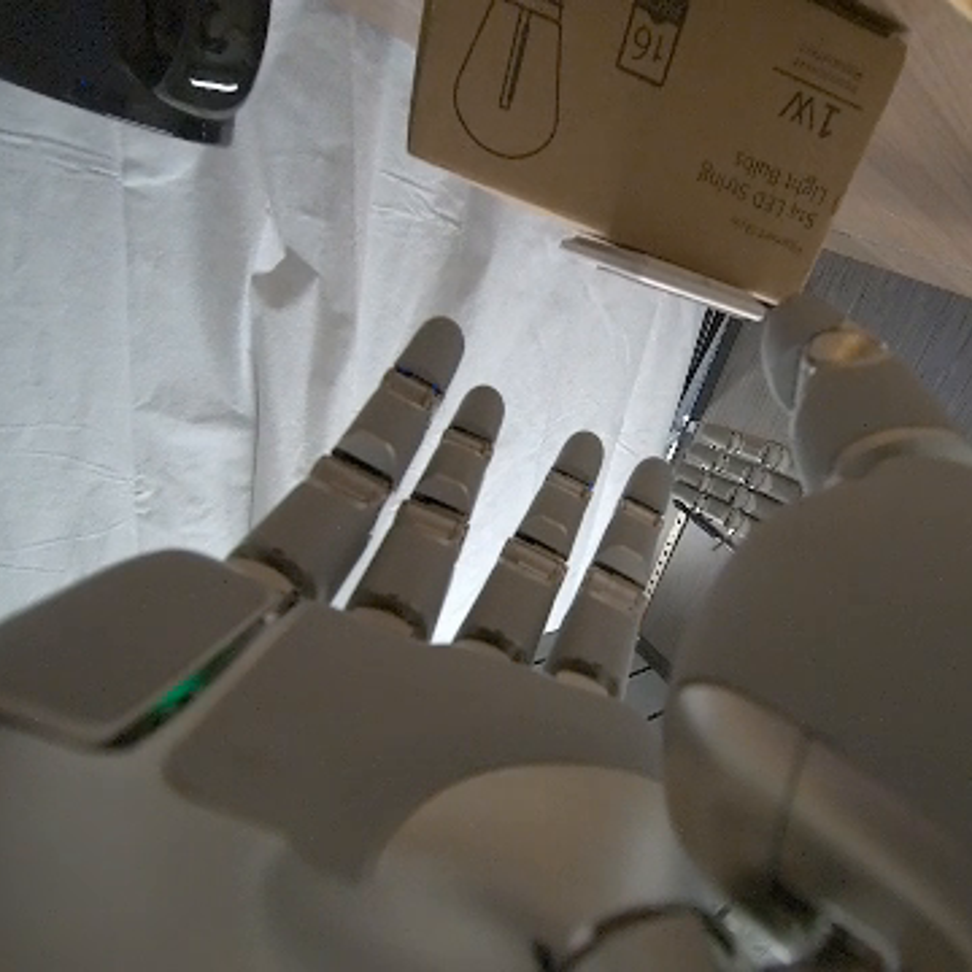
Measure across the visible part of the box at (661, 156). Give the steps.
Actual span ≈ 15.2 cm
Opposite edges: (417, 156), (859, 156)
Apparent span = 859 - 417 = 442 px
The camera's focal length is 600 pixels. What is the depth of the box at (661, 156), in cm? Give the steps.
Distance = focal length * actual span / apparent span = 600 * 15.2 / 442 = 20.6 cm
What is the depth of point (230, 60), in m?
0.18
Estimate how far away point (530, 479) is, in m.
1.05
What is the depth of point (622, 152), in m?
0.20
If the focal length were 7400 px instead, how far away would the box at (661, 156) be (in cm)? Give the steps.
Distance = focal length * actual span / apparent span = 7400 * 15.2 / 442 = 254.5 cm
